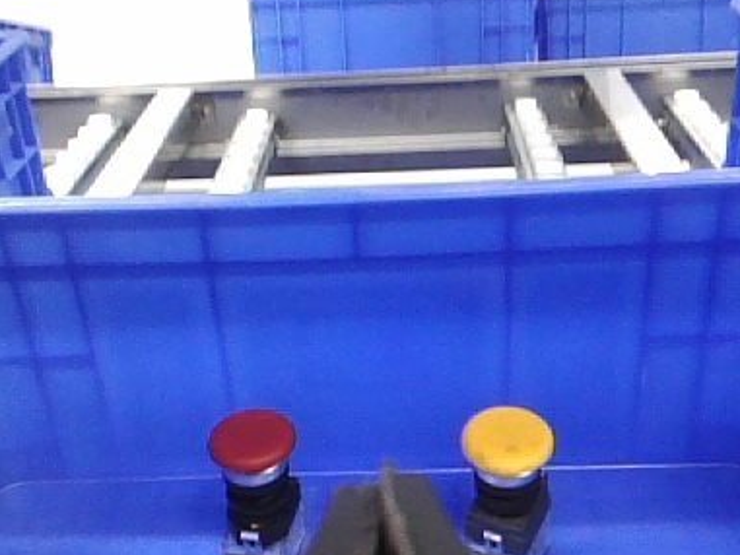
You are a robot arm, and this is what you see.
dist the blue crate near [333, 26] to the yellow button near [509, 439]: 1.175 meters.
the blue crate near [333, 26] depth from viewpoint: 1.475 meters.
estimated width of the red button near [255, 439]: 0.038 meters.
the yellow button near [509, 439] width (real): 0.039 meters.
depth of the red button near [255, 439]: 0.417 meters.
